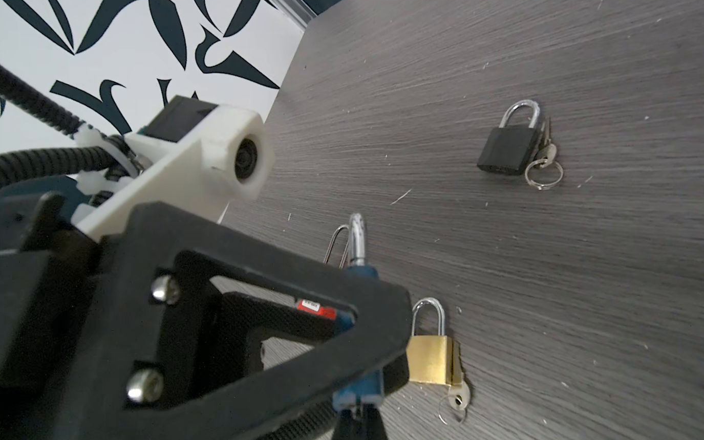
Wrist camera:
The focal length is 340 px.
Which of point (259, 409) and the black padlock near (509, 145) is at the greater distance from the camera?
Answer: black padlock near (509, 145)
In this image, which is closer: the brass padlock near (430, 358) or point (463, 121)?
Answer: brass padlock near (430, 358)
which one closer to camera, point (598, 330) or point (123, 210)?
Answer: point (123, 210)
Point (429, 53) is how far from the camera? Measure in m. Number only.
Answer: 0.360
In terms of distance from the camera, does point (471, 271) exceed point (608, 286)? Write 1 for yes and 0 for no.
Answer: 1
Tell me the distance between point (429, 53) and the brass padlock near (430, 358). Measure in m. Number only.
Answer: 0.286
